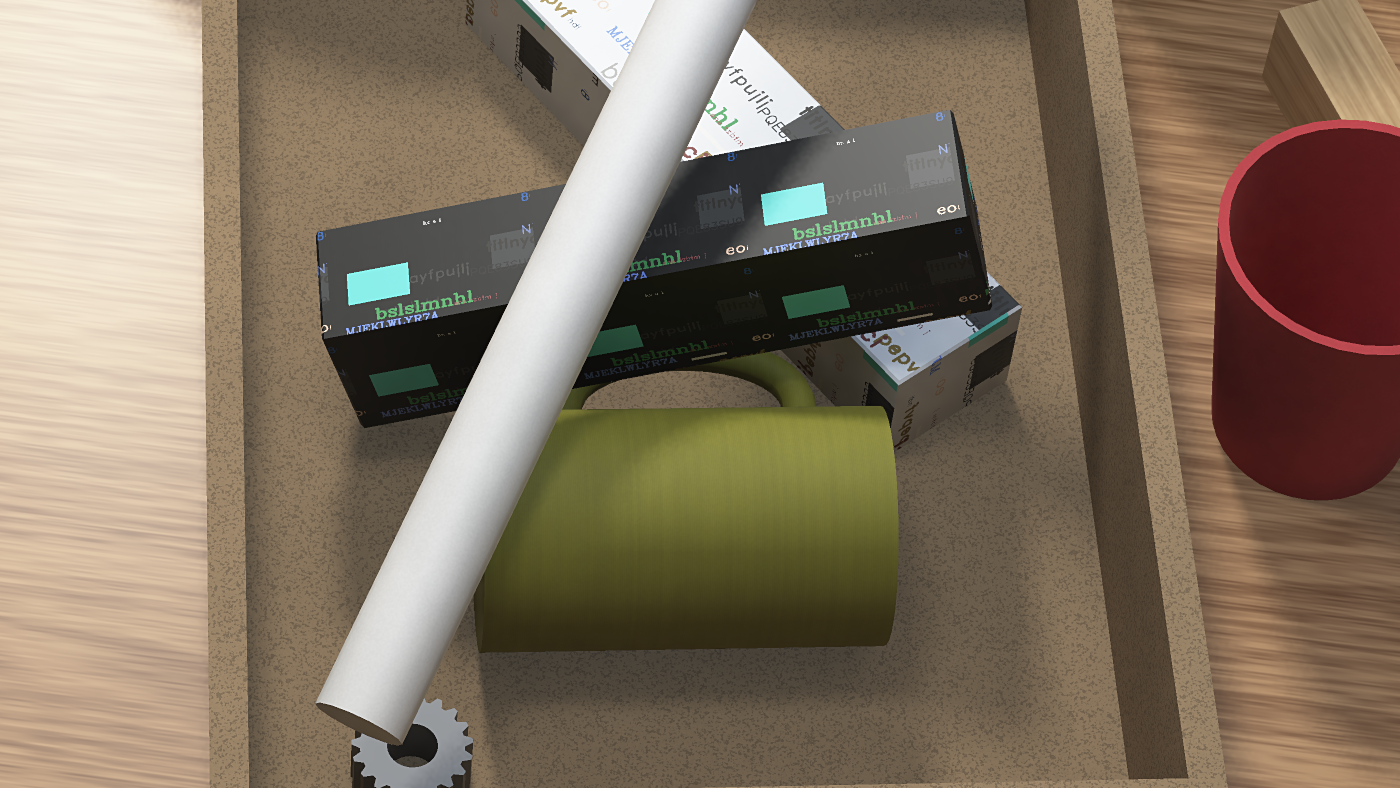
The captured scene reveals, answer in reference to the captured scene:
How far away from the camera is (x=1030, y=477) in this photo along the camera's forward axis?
4.610 ft

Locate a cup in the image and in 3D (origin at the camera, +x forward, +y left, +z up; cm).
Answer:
(1329, 281), at (142.1, -18.1, 3.2)

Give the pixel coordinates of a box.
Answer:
(691, 272)

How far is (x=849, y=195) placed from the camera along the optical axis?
1334 millimetres

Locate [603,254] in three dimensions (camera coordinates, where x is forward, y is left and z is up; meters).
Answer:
(1.304, 0.026, 0.037)

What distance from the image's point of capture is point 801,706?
4.446 feet

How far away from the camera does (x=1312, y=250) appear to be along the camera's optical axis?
1412 mm

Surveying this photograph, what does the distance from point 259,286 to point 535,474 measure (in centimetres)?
14.8

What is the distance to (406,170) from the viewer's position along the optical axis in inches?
57.18

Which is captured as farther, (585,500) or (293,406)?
(293,406)

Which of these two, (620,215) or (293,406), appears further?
(293,406)

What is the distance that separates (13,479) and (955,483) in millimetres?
266

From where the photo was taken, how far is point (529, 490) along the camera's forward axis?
131.2 cm

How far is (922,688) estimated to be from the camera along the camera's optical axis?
136.1 centimetres

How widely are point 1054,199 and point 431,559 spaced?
0.268 meters

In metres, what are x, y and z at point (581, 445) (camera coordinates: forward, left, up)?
(1.321, 0.032, -0.014)

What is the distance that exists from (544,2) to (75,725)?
26.2 cm

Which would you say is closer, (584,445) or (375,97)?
(584,445)

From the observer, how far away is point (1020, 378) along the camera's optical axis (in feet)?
4.675
